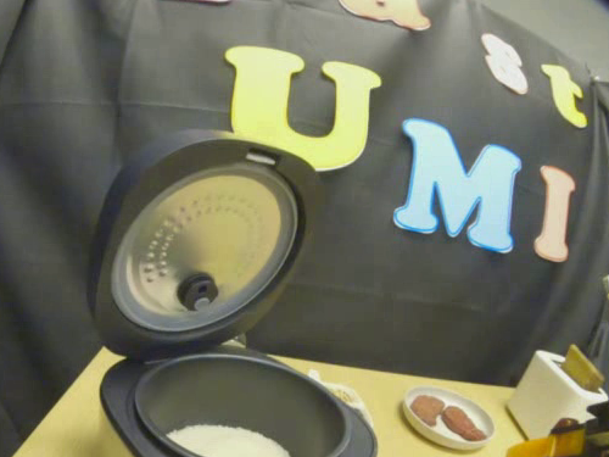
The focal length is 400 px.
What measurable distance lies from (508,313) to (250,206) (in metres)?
0.972

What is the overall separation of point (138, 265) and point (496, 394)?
101.8 centimetres

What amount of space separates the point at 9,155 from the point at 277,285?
0.693 meters

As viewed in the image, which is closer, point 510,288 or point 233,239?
point 233,239

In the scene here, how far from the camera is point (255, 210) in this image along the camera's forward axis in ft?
1.358

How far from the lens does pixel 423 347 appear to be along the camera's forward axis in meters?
0.957

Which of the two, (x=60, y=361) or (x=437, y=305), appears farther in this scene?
(x=437, y=305)

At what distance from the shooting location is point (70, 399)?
0.484m

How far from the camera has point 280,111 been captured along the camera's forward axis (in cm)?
86.0

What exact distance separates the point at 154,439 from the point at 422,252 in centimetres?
82.1

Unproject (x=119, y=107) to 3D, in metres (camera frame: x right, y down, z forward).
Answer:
(-0.375, -0.327, 0.768)

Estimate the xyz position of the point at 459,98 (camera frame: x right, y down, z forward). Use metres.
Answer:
(0.457, -0.431, 0.981)

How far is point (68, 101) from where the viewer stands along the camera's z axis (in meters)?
0.726

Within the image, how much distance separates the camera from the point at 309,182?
0.408 meters

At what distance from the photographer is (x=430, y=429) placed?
61.1cm

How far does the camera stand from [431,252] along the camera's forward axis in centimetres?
96.1

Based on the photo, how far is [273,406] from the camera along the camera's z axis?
43.4 cm

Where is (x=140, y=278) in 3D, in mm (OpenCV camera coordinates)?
(-159, 52, 352)

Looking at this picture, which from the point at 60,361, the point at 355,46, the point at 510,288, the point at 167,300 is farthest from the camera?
the point at 510,288

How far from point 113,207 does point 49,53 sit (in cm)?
75.2

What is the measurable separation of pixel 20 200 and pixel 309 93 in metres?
0.710

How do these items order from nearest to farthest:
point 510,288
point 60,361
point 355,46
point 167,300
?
point 167,300
point 60,361
point 355,46
point 510,288

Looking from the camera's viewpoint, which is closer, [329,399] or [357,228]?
[329,399]
